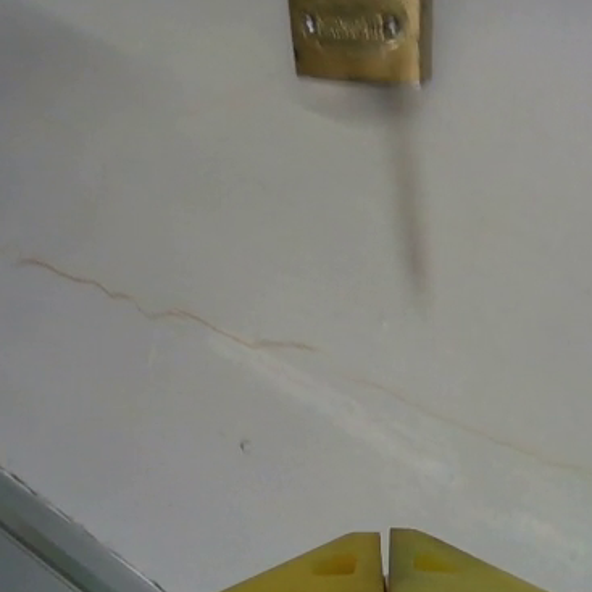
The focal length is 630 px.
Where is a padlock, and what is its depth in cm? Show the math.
Pixel: (357, 18)
Opposite edges: (291, 18), (431, 18)
Apparent size = 431 - 291 = 140 px
Actual size ~ 2.9 cm
Distance from the camera = focal length * actual size / apparent size = 630 * 2.9 / 140 = 13.1 cm
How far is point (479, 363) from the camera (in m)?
0.14
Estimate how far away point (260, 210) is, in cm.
15.6
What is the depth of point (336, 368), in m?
0.15
